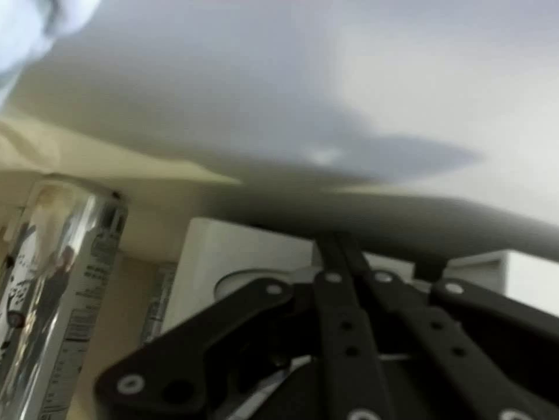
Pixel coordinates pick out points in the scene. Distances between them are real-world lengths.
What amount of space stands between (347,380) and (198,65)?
76mm

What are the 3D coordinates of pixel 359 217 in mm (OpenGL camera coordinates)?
(35, -3, -192)

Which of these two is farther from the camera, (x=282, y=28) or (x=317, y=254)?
(x=317, y=254)

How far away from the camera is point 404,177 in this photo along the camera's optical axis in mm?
140

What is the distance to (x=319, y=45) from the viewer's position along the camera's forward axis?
8.8 cm

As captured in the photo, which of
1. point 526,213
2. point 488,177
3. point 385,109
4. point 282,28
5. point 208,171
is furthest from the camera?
point 208,171

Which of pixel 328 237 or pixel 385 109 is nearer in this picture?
pixel 385 109

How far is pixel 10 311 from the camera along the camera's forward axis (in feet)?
0.650

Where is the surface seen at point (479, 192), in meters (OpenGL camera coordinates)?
(0.063, 0.006, -0.140)

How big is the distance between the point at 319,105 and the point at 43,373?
18.4cm

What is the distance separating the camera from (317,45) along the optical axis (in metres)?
0.088

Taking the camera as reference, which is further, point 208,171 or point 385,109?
point 208,171

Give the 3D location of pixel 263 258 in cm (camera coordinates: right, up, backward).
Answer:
(-0.7, -2.0, -17.3)

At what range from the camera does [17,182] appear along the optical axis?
262 mm

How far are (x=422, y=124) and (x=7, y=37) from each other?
3.57 inches

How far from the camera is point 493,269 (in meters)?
0.172

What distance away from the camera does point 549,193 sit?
132 mm

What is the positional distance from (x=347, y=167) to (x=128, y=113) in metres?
0.073

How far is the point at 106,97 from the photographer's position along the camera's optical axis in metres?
0.125

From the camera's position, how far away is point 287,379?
3.55 inches

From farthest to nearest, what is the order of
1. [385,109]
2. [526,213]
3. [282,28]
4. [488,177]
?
1. [526,213]
2. [488,177]
3. [385,109]
4. [282,28]

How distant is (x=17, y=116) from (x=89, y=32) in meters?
0.070

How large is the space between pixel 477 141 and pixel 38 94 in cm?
12.9
